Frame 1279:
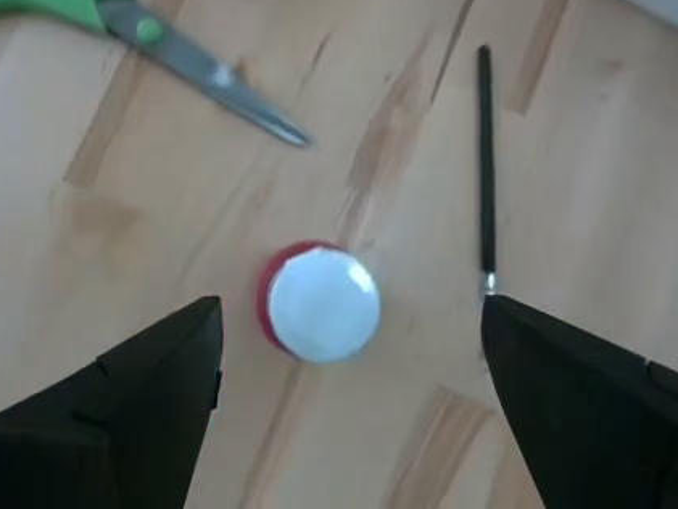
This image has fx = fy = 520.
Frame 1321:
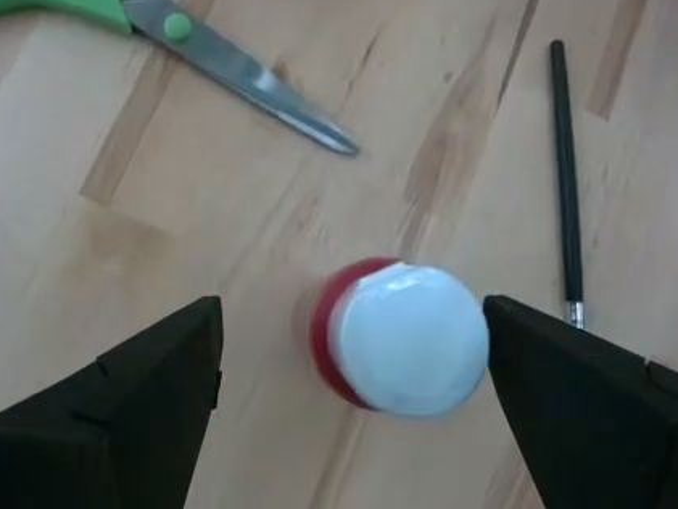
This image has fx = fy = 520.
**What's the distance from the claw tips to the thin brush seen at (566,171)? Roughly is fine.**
14 centimetres

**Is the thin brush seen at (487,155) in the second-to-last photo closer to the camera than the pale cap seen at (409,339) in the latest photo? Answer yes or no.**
No

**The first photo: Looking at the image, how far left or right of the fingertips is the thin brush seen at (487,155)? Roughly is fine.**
7 centimetres right

